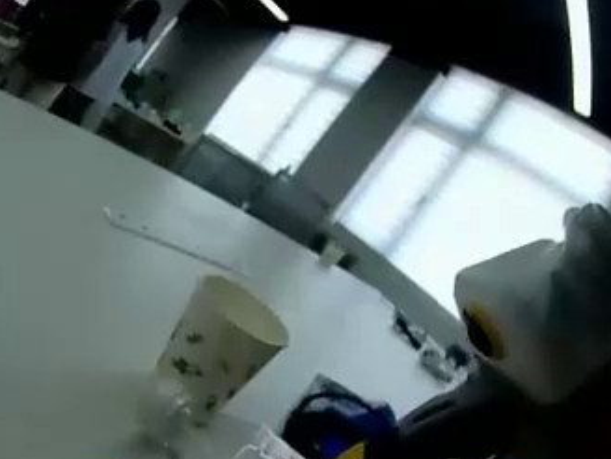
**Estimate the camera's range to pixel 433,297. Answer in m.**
2.51 m

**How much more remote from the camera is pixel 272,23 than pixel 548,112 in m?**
2.02 m

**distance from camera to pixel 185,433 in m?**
0.21 m

